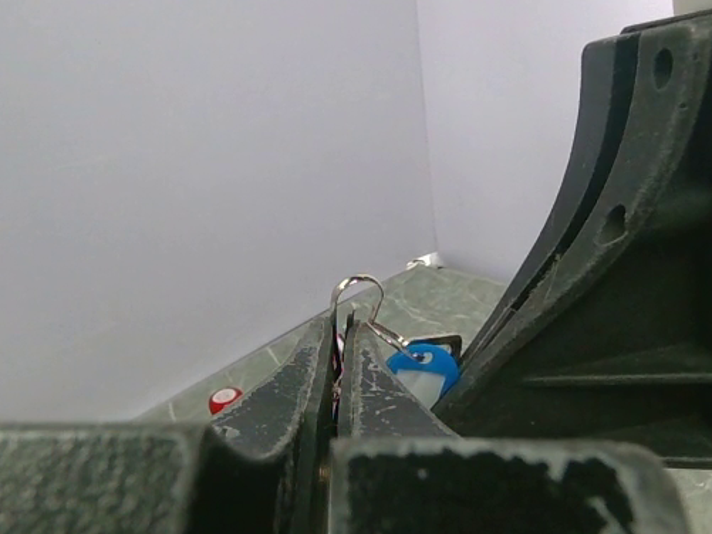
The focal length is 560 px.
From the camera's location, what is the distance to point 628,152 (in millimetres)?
118

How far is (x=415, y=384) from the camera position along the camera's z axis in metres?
0.15

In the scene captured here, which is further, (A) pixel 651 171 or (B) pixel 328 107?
(B) pixel 328 107

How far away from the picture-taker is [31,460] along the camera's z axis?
0.03 metres

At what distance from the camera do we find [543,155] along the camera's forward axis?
0.79 meters

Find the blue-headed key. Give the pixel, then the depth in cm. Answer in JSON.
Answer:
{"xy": [425, 364], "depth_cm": 14.9}

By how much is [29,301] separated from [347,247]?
1.454ft

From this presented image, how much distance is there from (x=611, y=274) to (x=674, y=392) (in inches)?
1.41

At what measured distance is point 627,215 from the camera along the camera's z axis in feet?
0.37

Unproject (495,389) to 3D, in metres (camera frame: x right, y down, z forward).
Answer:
(0.035, 0.031, 0.138)

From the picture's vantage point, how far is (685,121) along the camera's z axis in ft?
0.34

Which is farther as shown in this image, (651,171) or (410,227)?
(410,227)

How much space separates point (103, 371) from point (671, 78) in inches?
26.85

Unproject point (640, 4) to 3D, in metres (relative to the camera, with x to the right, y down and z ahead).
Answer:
(0.326, -0.301, 0.626)

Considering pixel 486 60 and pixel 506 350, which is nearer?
pixel 506 350

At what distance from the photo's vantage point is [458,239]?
3.176 ft

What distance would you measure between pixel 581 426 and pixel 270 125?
65.5 centimetres

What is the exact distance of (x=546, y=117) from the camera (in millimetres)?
761
